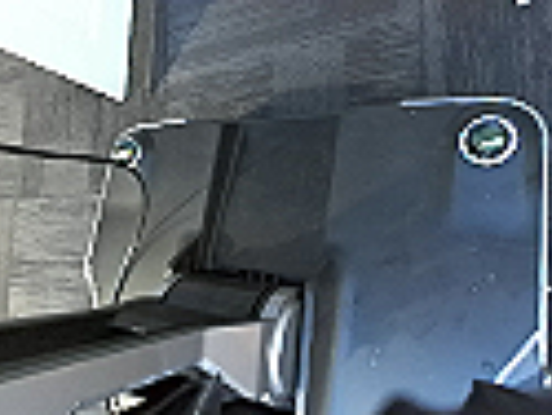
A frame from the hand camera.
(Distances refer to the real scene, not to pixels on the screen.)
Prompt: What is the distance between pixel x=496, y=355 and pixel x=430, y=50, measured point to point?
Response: Just about 62.5 cm.

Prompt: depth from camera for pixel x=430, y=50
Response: Its depth is about 77.4 cm.

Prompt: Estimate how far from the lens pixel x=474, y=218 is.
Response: 40.0 cm.

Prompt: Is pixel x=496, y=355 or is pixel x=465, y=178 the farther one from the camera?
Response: Probably pixel x=465, y=178.

